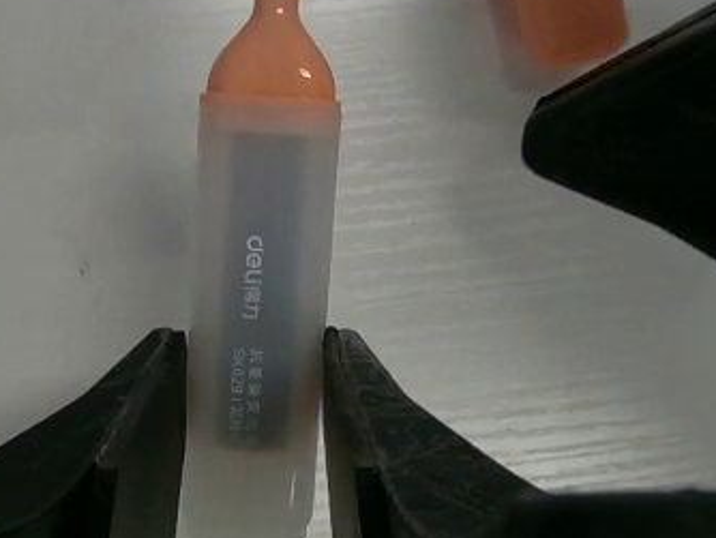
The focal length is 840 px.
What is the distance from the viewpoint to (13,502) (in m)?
0.07

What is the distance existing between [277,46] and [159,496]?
0.234ft

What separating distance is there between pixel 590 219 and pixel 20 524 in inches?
6.72

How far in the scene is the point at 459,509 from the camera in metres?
0.07

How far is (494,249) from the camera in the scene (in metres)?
0.20

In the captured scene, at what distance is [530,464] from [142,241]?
108mm

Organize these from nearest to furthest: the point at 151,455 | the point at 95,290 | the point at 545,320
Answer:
the point at 151,455
the point at 95,290
the point at 545,320

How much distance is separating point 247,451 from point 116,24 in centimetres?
10.0

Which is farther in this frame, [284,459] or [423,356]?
[423,356]

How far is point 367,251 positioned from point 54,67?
3.20 inches

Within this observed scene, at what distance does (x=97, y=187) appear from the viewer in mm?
182

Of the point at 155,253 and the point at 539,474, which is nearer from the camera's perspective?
the point at 155,253

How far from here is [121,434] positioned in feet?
0.30

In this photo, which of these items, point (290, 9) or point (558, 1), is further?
point (558, 1)

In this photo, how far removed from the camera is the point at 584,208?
20.7cm

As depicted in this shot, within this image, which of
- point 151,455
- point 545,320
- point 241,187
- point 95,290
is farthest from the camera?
point 545,320

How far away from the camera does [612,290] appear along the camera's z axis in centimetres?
21.0

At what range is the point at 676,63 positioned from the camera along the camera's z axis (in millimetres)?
136

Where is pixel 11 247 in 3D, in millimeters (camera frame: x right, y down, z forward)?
(-76, -5, 179)

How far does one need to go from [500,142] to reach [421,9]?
0.118 feet

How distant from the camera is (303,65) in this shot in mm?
134

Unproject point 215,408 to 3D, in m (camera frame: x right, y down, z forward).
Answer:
(-0.024, 0.023, 0.137)

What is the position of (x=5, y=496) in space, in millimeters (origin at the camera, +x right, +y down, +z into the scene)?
(-32, 21, 73)
